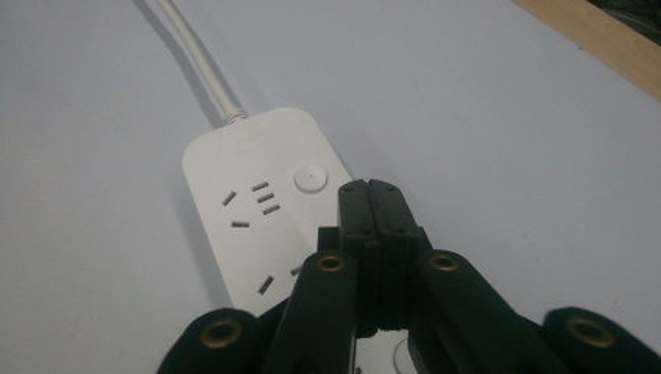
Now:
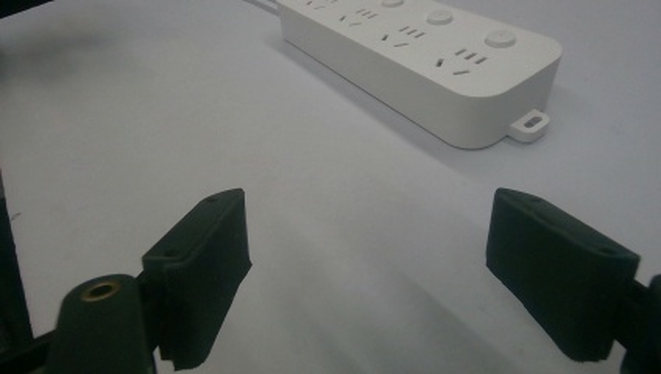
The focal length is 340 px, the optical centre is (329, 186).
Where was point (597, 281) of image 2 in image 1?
on the gripper
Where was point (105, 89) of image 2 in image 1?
out of view
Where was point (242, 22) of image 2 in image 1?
[154, 115]
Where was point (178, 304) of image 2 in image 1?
on the gripper
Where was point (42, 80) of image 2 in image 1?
out of view
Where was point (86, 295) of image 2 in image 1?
on the gripper
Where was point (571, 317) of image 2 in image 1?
on the gripper
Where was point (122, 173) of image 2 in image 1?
out of view
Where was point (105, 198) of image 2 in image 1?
out of view
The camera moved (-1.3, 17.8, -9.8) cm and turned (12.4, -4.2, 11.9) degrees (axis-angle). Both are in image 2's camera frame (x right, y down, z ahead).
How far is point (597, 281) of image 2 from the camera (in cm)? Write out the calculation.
Match in image 1: it moves with the camera, so can't triangulate
Depth ≈ 6.3 cm
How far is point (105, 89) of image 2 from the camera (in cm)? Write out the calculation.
Match in image 1: out of view, so can't triangulate
Depth ≈ 26.5 cm
